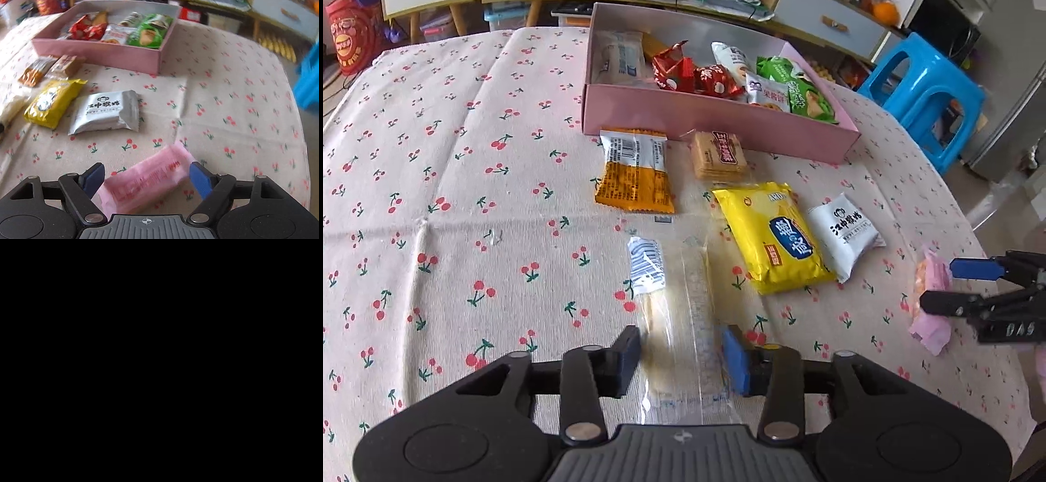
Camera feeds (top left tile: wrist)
Side to side, the width of the pink packet at (147, 180) is about 33 millimeters.
